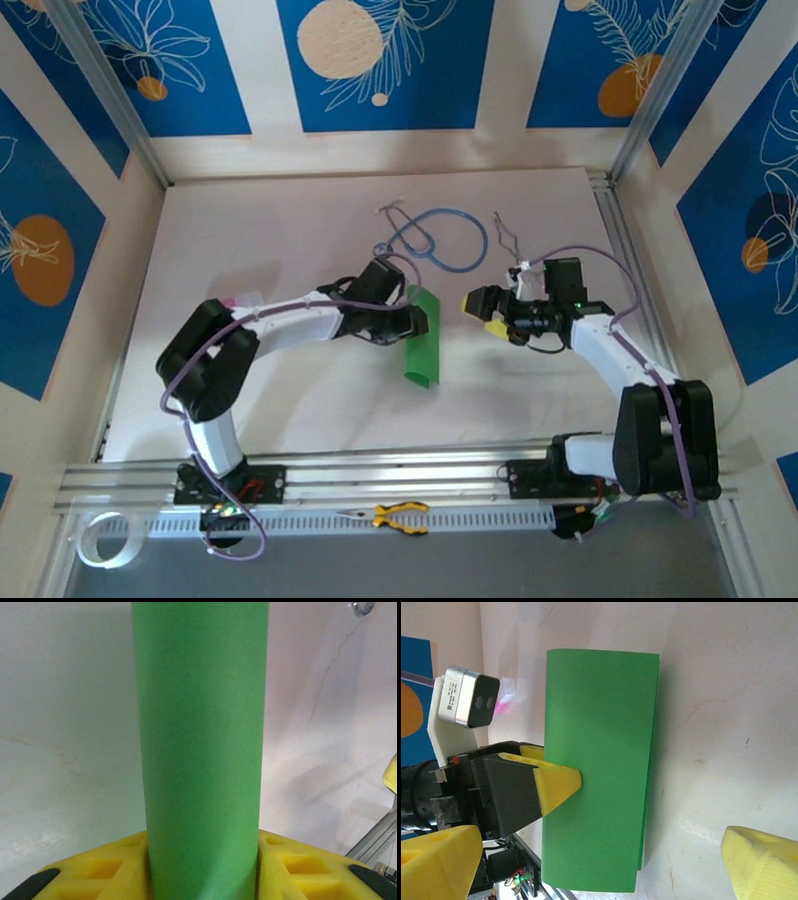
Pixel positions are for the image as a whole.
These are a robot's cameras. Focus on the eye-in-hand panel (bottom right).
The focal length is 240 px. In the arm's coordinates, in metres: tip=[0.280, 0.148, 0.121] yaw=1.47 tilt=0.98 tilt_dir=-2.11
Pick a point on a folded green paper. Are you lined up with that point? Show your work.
Folded green paper: at (593, 769)
Spot straight below the gripper: (735, 792)
Offset right in the picture ≈ -0.080 m
Offset up in the picture ≈ 0.009 m
Picture right, in the arm's axes = (cos(yaw), sin(yaw)) = (cos(1.47), sin(1.47)) = (0.101, 0.995)
Picture up, in the arm's axes = (-sin(yaw), cos(yaw)) = (-0.995, 0.101)
Move = offset right × picture right + offset up × picture up = -0.080 × (0.101, 0.995) + 0.009 × (-0.995, 0.101) = (-0.017, -0.079) m
New position = tip + move = (0.280, 0.148) + (-0.017, -0.079) = (0.263, 0.069) m
Distance to move = √((-0.017)² + (-0.079)²) = 0.081 m
Lined up (within 0.02 m)? 0.081 ≥ 0.02, so no
